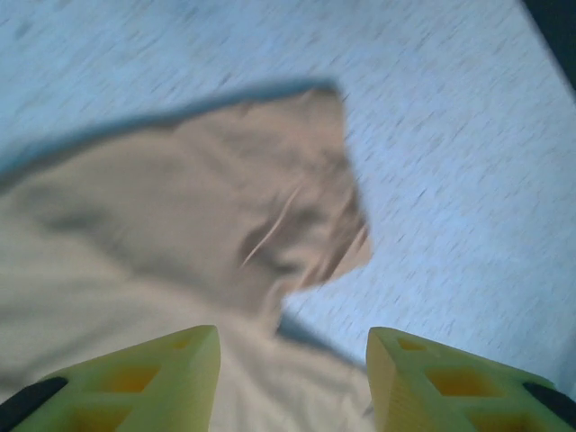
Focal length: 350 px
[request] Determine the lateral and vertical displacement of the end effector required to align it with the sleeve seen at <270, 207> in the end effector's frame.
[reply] Move 1.5 centimetres to the left and 2.7 centimetres down.
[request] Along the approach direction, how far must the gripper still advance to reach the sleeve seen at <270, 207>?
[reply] Looks like 13.9 centimetres.
